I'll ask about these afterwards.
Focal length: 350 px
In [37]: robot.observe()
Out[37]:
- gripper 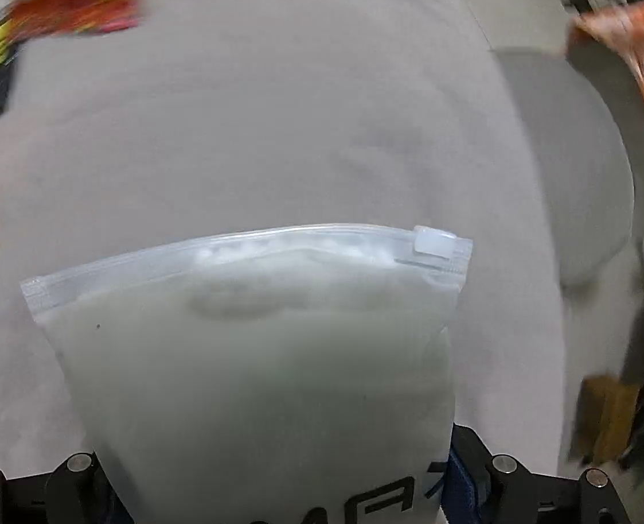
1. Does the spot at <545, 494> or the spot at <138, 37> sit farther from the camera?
the spot at <138, 37>
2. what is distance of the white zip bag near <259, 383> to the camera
67 mm
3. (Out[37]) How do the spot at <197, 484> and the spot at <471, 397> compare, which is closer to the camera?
the spot at <197, 484>
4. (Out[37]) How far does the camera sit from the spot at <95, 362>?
60 mm
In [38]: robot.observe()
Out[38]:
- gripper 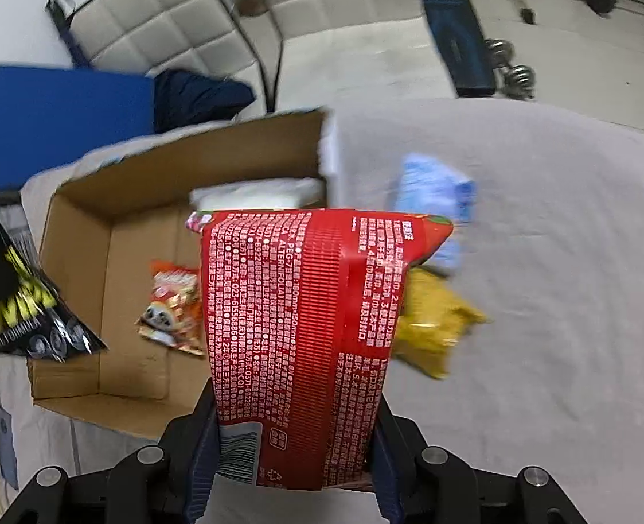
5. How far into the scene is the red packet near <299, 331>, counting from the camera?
86 mm
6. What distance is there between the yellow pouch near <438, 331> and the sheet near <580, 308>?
161 mm
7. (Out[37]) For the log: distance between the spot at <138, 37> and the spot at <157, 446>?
123 mm
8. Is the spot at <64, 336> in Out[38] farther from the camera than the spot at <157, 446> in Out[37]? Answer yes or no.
yes
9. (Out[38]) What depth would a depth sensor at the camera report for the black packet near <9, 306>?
102 mm
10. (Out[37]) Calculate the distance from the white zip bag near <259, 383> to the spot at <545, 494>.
81 mm
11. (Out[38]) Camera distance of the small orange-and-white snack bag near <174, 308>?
315 mm
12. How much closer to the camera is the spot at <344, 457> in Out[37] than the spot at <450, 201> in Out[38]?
226 mm
